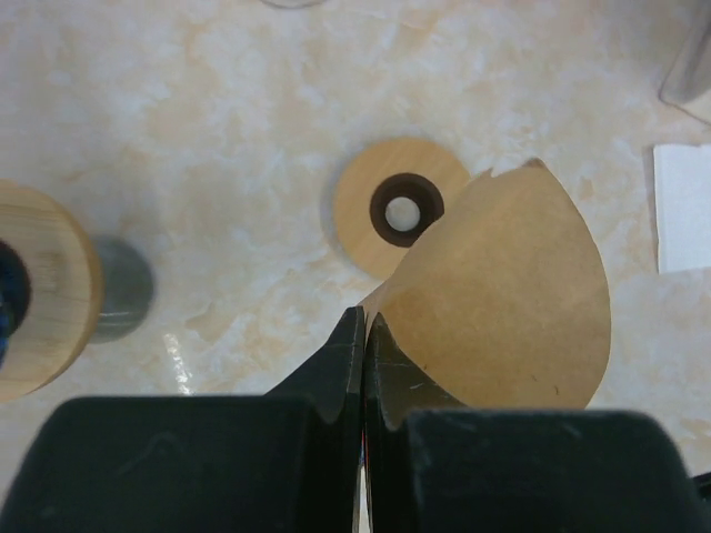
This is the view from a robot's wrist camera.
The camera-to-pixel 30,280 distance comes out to 22.0 cm.
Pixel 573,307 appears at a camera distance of 14.5 cm.
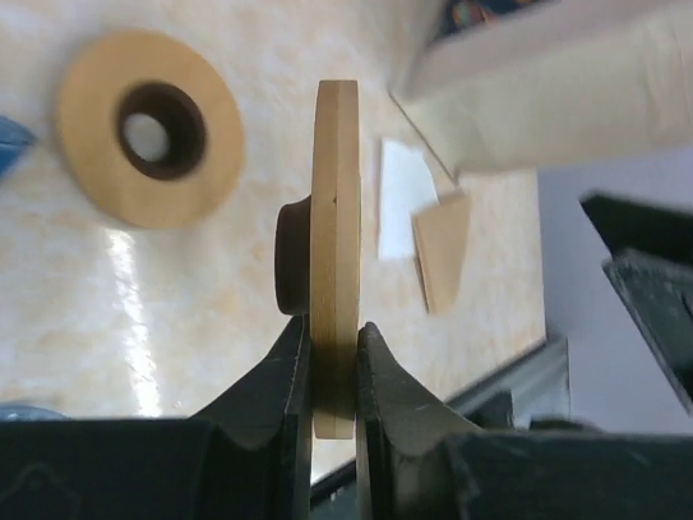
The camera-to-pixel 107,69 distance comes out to 27.9 cm.
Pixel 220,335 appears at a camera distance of 36.3 cm.
